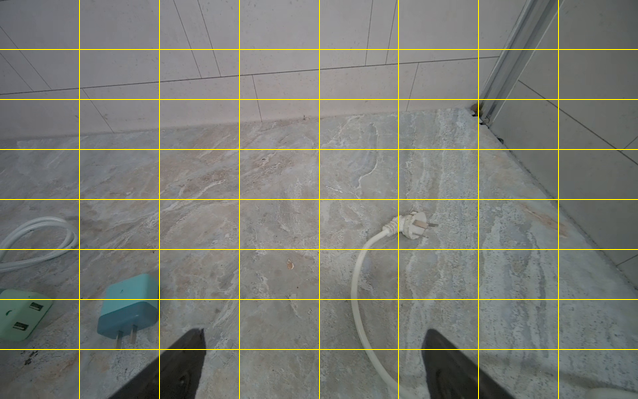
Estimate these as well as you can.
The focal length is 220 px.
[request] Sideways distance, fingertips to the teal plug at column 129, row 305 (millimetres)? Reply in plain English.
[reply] 167 mm to the left or so.
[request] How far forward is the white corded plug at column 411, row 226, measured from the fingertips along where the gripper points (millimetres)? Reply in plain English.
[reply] 159 mm.
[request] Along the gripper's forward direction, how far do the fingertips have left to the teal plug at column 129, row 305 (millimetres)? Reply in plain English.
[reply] The teal plug at column 129, row 305 is 95 mm ahead.
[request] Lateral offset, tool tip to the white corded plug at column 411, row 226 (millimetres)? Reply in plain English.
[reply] Looks like 121 mm to the right.
